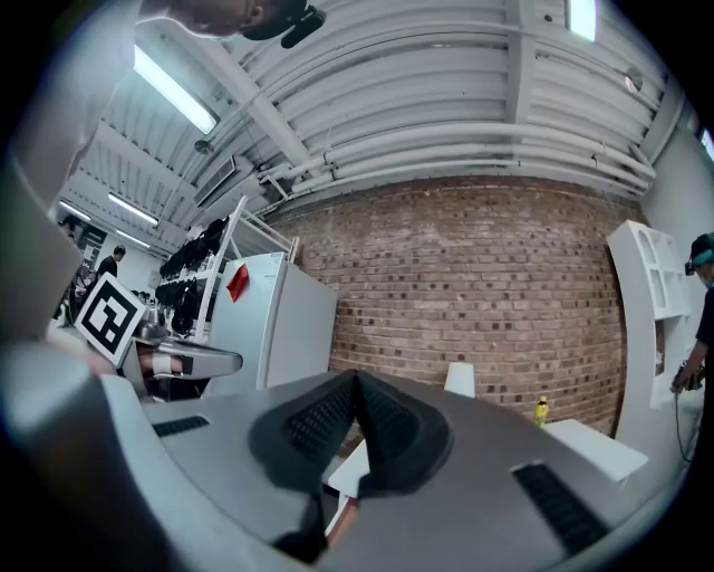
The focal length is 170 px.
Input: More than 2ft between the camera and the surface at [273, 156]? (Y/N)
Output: Y
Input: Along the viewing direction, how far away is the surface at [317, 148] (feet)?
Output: 4.6ft
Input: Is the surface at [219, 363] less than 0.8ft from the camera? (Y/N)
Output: Y
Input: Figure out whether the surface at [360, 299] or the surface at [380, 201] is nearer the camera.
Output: The surface at [360, 299]
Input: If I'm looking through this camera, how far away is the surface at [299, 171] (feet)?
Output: 4.2ft
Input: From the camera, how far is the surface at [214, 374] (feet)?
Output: 0.5ft
